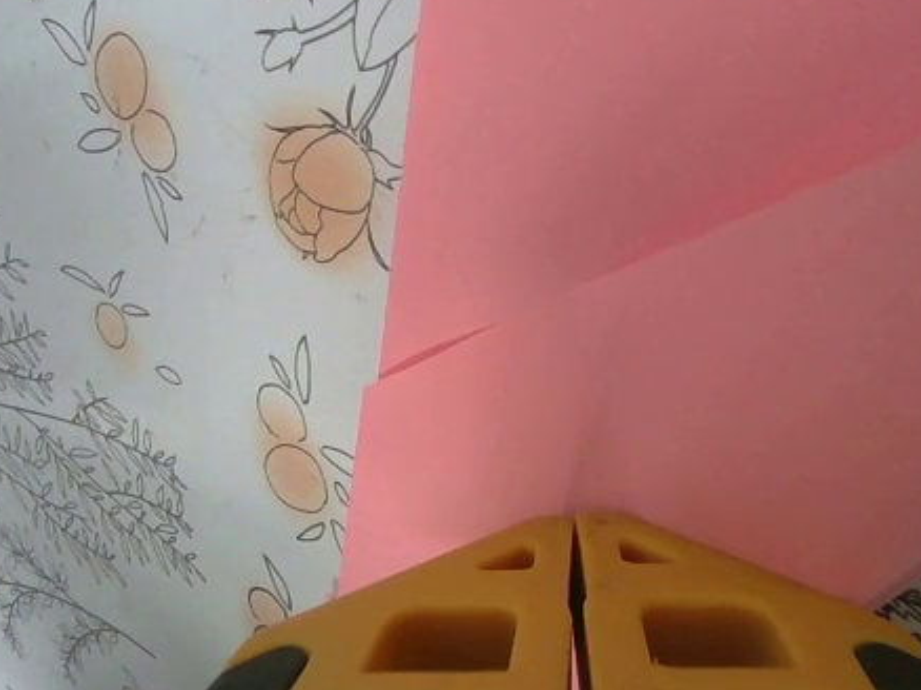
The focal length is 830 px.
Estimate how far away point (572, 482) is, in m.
0.090
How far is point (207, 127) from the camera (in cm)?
10.8
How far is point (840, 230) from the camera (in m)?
0.068
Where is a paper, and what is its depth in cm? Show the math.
Pixel: (842, 350)
Edge pixels: (759, 213), (914, 577)
Span in the image = sqrt((914 - 759)^2 + (577 - 213)^2) = 396 px
Real span ≈ 3.5 cm
Depth = focal length * real span / span in the image = 830 * 3.5 / 396 = 7.3 cm
